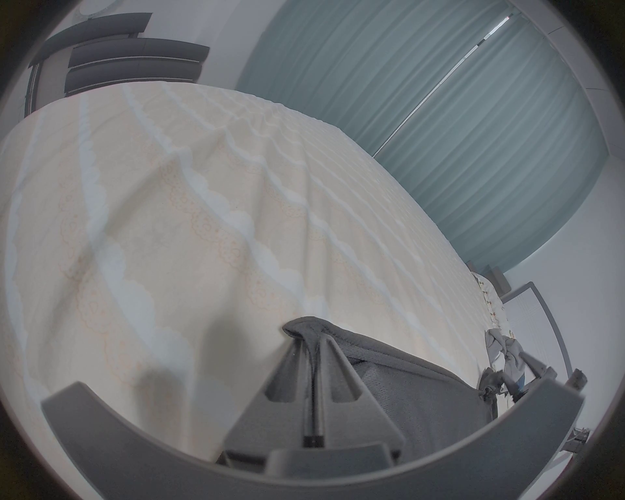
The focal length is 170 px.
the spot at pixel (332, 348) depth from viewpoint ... 2.9 inches
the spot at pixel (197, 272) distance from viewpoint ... 3.1 inches
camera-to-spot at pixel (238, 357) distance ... 2.7 inches
